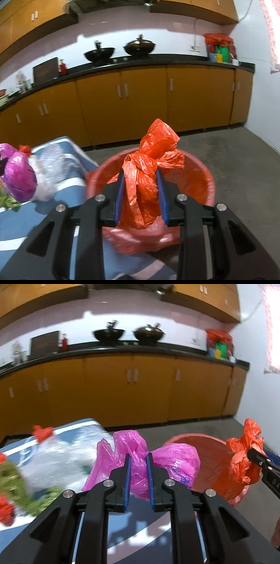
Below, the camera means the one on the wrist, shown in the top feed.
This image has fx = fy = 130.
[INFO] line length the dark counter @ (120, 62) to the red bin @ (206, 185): 1038 millimeters.
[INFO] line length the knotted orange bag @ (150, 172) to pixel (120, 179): 32 millimeters.
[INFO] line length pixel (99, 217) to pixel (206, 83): 1330 millimeters.
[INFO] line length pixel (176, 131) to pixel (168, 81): 513 millimeters.
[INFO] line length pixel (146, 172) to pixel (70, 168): 292 millimeters.
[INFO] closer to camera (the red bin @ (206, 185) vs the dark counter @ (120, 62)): The red bin.
